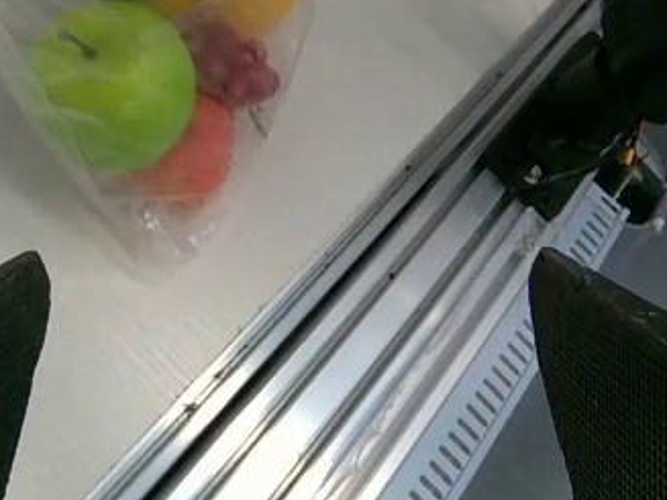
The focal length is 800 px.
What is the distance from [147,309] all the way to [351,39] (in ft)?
0.835

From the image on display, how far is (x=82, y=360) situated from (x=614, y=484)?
1.105ft

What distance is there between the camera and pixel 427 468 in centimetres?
47.6

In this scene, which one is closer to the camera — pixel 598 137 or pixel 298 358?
pixel 298 358

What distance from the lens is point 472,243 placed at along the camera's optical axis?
1.800 feet

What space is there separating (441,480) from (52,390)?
22.6cm

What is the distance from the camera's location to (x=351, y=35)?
1.866ft

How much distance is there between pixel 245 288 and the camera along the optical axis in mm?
463

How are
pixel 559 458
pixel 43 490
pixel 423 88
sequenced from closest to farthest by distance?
pixel 43 490
pixel 559 458
pixel 423 88

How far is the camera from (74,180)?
1.406ft

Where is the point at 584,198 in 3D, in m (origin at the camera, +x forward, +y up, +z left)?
(0.613, 0.040, -0.190)

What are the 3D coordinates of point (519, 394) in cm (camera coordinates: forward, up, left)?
(52.1, -9.1, -11.7)

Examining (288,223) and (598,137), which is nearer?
(288,223)

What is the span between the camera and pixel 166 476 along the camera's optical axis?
0.409 m

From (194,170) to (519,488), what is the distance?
27.1cm

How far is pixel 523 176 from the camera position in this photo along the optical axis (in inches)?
22.69

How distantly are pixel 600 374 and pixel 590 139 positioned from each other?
0.508 meters

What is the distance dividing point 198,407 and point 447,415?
155 millimetres

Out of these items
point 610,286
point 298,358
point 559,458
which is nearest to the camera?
point 610,286

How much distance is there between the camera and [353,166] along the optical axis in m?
0.528

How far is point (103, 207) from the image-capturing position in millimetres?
430

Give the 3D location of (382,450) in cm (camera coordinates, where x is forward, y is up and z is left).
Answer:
(46.7, -11.2, -2.7)

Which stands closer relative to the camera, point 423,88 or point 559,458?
point 559,458
